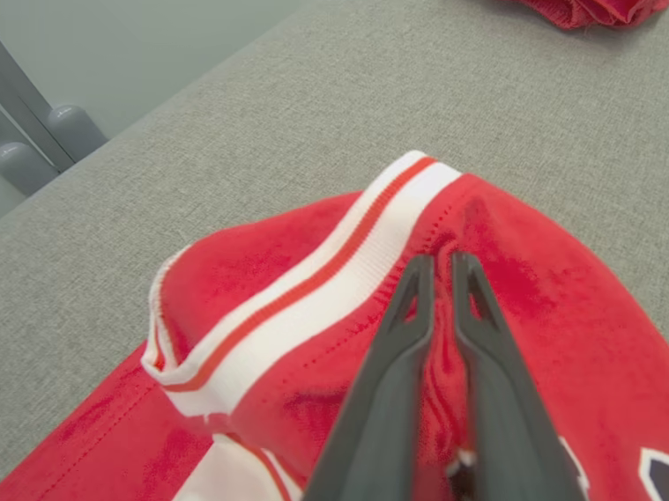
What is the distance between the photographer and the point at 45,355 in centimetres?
20.6

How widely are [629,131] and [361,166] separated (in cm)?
17.1

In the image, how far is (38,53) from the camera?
49.4 cm

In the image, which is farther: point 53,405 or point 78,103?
point 78,103

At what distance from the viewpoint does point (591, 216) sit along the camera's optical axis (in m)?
0.20

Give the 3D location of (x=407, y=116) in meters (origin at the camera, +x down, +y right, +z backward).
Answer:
(-0.084, 0.045, -0.264)

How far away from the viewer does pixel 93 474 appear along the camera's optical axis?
6.38 inches

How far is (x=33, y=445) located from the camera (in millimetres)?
183

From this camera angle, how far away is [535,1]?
30.8 centimetres

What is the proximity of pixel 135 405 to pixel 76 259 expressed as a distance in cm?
9.8

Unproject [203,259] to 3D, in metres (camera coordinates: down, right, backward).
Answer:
(0.002, -0.034, -0.123)

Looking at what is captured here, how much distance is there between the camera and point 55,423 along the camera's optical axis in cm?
18.7

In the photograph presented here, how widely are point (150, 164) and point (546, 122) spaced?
0.24 m

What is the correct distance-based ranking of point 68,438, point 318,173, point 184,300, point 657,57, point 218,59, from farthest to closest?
point 218,59 > point 657,57 > point 318,173 > point 68,438 > point 184,300

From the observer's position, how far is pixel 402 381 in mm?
71

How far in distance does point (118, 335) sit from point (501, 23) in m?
0.33

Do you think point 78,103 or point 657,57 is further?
point 78,103
